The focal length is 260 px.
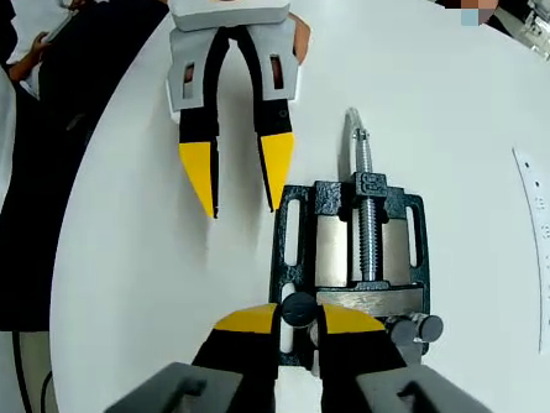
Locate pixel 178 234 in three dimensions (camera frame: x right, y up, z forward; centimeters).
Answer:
(-8.5, -2.6, 22.0)

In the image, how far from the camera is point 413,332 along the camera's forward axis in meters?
0.134

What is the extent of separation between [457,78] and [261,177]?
34.1 centimetres

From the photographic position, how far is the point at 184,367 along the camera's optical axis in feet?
0.200

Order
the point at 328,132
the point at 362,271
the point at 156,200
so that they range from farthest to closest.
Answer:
the point at 328,132, the point at 156,200, the point at 362,271

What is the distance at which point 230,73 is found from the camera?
28.5cm

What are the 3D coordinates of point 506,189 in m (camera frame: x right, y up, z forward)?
(0.286, 0.013, 0.231)

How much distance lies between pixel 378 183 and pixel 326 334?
135 millimetres

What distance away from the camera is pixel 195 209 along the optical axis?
8.96 inches

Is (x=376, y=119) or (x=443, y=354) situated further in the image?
(x=376, y=119)

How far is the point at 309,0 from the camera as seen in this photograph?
356 mm

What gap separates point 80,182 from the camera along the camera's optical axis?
0.780 ft

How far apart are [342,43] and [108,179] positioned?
0.348 meters

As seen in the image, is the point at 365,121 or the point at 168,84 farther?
the point at 365,121

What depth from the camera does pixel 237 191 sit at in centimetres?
23.3

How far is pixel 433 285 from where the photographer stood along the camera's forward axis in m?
0.201

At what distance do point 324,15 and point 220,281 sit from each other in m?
0.410

